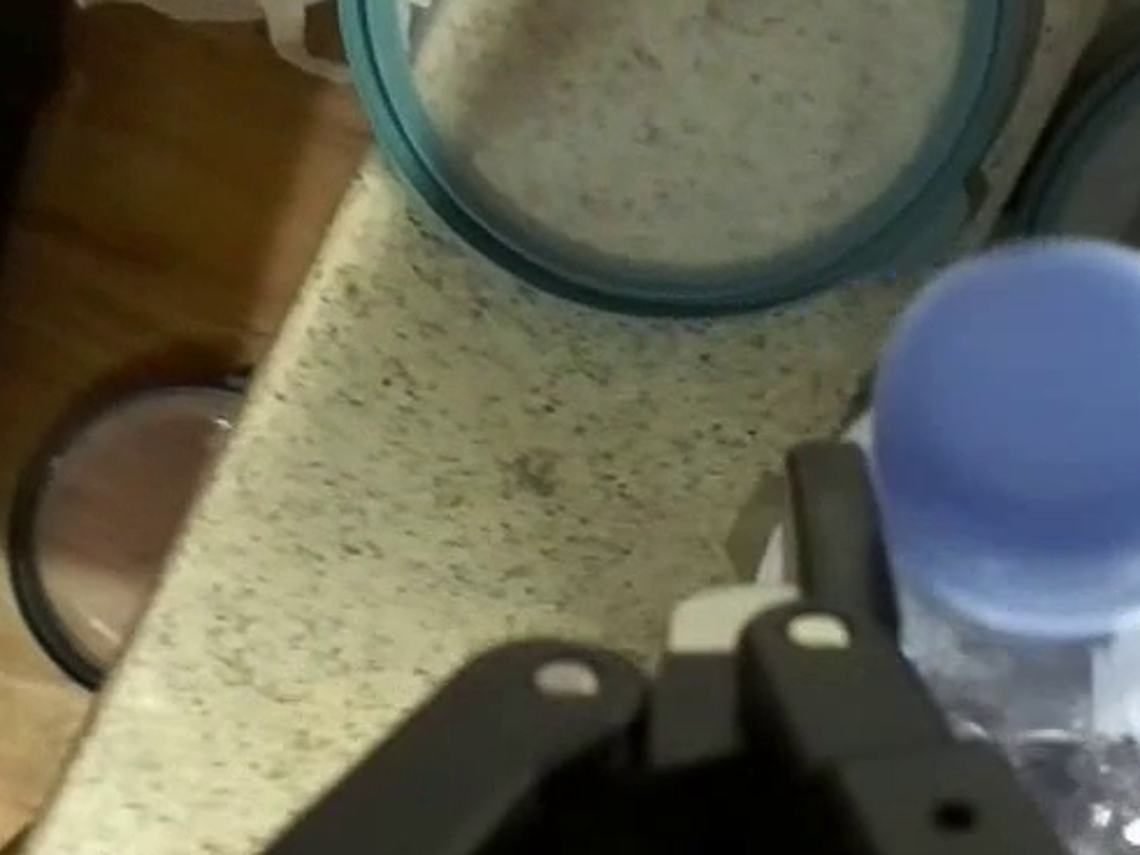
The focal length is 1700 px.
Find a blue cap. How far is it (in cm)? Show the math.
Position in the image: (1062, 391)
Opposite edges: (1063, 240), (1063, 637)
Span in pixels = 637 - 240 = 397 px
Physical span ≈ 3.7 cm
Distance = focal length · physical span / span in pixels = 1700 · 3.7 / 397 = 15.8 cm
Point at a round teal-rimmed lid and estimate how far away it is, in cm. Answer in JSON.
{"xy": [690, 77], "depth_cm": 66.7}
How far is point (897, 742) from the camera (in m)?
0.113
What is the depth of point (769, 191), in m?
0.671
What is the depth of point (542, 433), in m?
0.668
